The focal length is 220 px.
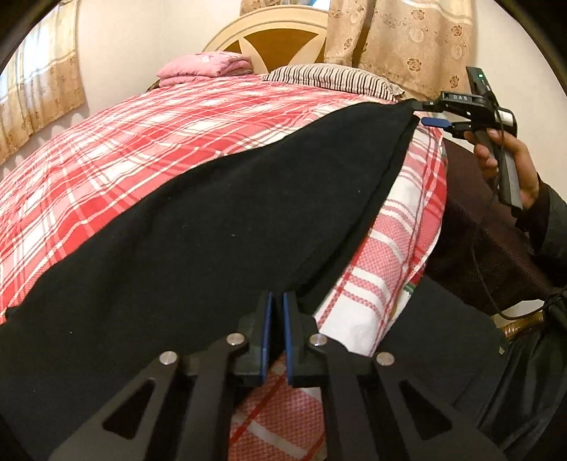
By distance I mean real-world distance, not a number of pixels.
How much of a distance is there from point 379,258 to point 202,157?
0.216 meters

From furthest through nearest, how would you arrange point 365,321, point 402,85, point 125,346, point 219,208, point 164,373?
point 402,85 → point 219,208 → point 365,321 → point 125,346 → point 164,373

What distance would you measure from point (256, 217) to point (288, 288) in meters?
0.059

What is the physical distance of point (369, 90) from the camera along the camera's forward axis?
658 mm

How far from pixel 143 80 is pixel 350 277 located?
100.33 inches

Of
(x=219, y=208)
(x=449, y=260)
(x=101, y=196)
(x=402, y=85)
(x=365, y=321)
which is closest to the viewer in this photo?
(x=365, y=321)

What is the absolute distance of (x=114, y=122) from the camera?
0.439m

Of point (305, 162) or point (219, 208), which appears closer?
point (219, 208)

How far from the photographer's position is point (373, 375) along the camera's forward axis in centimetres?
6.0

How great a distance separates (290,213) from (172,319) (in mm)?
110

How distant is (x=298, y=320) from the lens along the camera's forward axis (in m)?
0.091

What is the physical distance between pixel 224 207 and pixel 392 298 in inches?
5.81

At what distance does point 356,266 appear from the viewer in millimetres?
151

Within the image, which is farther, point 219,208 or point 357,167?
point 357,167

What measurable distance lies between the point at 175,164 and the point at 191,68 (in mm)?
1250

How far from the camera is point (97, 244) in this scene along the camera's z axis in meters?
0.118

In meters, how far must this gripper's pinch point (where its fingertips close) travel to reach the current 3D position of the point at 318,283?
0.030

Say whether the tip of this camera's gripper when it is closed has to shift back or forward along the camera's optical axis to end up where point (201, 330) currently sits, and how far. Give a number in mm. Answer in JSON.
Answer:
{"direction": "back", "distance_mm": 24}

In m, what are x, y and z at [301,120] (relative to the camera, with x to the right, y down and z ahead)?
(0.041, -0.201, 0.317)

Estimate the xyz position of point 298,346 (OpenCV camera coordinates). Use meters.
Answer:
(0.008, 0.039, 0.075)

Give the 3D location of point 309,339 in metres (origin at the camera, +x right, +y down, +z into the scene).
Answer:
(0.013, 0.038, 0.077)

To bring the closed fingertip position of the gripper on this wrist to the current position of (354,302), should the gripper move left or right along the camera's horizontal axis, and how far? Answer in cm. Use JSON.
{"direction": "right", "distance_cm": 5.2}

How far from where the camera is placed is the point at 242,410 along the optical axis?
0.299 feet

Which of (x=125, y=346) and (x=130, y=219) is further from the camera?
(x=130, y=219)

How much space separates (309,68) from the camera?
754 millimetres

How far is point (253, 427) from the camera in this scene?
86mm

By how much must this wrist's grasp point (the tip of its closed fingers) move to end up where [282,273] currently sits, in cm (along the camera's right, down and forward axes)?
(0.4, -1.5, 0.3)
